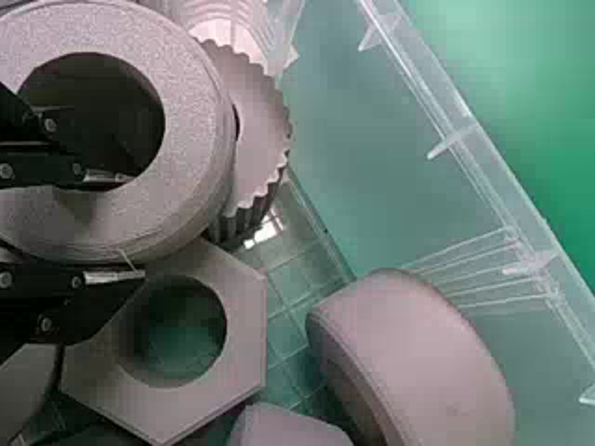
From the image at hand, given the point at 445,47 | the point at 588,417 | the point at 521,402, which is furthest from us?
the point at 445,47

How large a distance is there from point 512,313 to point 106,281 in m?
0.14

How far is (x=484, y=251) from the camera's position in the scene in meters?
0.14

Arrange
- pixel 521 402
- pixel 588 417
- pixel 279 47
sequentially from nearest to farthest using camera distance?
pixel 588 417 < pixel 521 402 < pixel 279 47

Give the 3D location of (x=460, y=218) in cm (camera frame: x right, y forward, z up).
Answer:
(5.9, 14.3, 0.2)

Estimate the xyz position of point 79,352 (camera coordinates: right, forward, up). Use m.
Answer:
(-0.092, 0.170, -0.055)

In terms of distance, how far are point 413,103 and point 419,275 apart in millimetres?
79

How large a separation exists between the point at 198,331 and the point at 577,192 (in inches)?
12.00

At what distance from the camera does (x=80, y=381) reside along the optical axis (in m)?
0.17

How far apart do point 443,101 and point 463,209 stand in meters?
0.04

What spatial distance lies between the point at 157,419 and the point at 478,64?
34.4cm

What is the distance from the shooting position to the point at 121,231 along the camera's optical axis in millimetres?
135

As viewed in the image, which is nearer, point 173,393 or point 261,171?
point 173,393

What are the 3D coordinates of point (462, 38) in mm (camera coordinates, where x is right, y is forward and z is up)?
(140, 338, 158)

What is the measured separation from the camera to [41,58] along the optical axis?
13.7 centimetres

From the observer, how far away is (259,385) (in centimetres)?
17.9

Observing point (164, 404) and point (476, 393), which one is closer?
point (476, 393)

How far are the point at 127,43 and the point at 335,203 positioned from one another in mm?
131

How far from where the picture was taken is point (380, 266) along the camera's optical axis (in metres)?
0.21

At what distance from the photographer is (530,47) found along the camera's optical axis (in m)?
0.35

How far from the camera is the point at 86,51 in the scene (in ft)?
0.46

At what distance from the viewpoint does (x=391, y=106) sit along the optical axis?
14.9cm

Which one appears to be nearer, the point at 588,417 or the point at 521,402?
the point at 588,417
